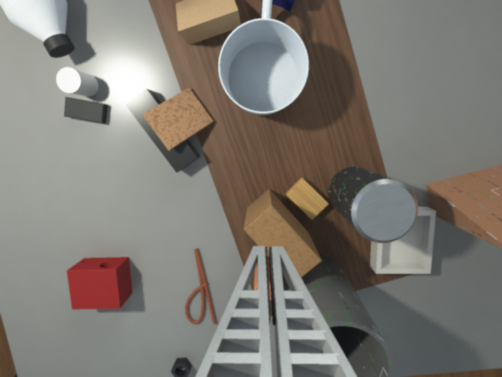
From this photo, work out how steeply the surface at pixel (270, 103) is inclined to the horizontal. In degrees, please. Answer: 0
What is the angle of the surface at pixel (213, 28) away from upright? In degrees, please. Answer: 0
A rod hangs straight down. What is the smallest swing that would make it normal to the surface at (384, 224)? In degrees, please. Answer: 0
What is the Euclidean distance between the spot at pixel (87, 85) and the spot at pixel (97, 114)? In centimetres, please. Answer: 4
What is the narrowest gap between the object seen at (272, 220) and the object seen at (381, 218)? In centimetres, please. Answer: 5
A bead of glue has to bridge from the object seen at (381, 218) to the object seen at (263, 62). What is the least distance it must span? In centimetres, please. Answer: 11
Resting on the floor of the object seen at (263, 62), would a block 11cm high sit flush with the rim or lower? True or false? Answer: false
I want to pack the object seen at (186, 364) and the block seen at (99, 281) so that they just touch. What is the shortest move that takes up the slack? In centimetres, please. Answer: 12
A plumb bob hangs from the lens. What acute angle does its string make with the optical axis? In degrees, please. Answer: 10
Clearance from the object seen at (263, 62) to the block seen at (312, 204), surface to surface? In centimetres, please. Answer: 9
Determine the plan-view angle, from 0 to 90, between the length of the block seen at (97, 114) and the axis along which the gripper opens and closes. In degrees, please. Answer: 9
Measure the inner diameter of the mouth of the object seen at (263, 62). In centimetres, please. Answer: 9
